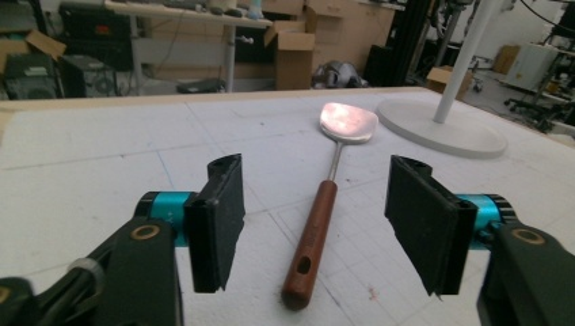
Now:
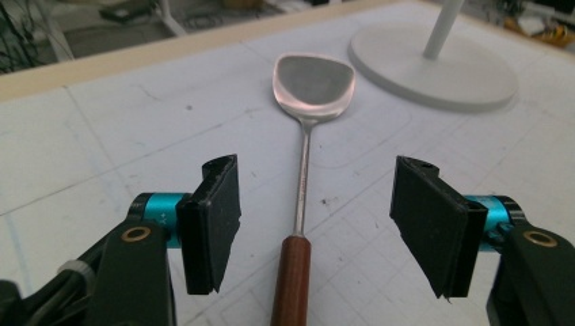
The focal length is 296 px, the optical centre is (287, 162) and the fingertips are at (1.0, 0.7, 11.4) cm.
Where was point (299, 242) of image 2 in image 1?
[328, 186]
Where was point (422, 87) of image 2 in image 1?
[428, 136]
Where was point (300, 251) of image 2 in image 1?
[327, 198]
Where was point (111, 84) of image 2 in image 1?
[213, 106]
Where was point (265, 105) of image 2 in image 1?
[312, 130]
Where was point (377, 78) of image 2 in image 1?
[395, 127]
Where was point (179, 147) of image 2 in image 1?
[255, 141]
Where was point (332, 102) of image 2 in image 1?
[360, 132]
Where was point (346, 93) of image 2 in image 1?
[370, 128]
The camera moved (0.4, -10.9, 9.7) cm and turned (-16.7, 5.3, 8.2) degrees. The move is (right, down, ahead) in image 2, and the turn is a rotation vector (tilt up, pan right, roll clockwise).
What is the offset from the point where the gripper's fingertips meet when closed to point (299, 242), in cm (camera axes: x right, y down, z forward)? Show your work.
Match in image 1: (328, 186)
Lens distortion: small
Corrected for the turn = (328, 186) rotated by (16.7, -5.3, -8.2) degrees = (298, 95)
Disparity in y = 95 - 242 = -147 px
Pixels from centre = 95 - 162 = -67 px
Depth = (focal length * move down - pixels from centre * move ahead) / disparity = (296 * (-10.9) - (-67) * 9.7) / (-147) = (-3226.4 - (-649.9)) / (-147) = -2576.5 / (-147) = 17.5 cm
Right of the camera = (x - centre x) * depth / focal length = (299 - 287) * 17.5 / 296 = 0.7 cm
Down from the camera = (y - centre y) * depth / focal length = (242 - 162) * 17.5 / 296 = 4.7 cm
From the fingertips = (right, down, depth) - fingertips = (0.7, 4.7, 17.5) - (1.0, 0.7, 11.4) = (-0.3, 4.0, 6.1) cm
If I closed now, would that point be between the fingertips? no
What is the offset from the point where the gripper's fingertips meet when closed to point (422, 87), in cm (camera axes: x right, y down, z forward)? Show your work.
Match in image 1: (428, 136)
Lens distortion: small
Corrected for the turn = (428, 136) rotated by (16.7, -5.3, -8.2) degrees = (394, 28)
Disparity in y = 28 - 87 = -59 px
Pixels from centre = 28 - 162 = -134 px
Depth = (focal length * move down - pixels from centre * move ahead) / disparity = (296 * (-10.9) - (-134) * 9.7) / (-59) = (-3226.4 - (-1299.8)) / (-59) = -1926.6 / (-59) = 32.7 cm
Right of the camera = (x - centre x) * depth / focal length = (422 - 287) * 32.7 / 296 = 14.9 cm
Down from the camera = (y - centre y) * depth / focal length = (87 - 162) * 32.7 / 296 = -8.3 cm
From the fingertips = (right, down, depth) - fingertips = (14.9, -8.3, 32.7) - (1.0, 0.7, 11.4) = (13.9, -9.0, 21.3) cm
If I closed now, would that point be between the fingertips? no
